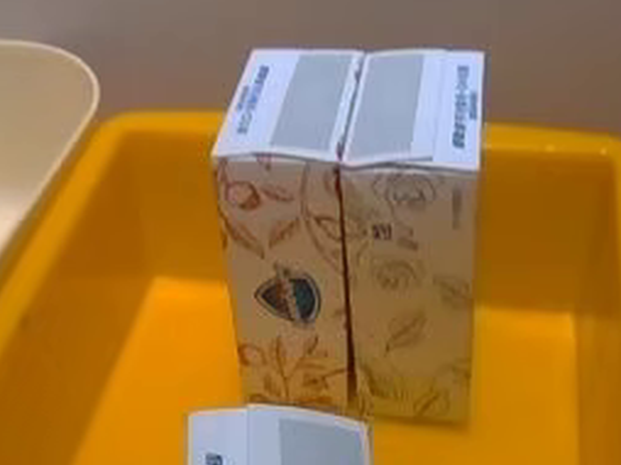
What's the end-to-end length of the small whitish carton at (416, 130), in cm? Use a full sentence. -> In the real world, the longest dimension of the small whitish carton at (416, 130) is about 11.2 cm.
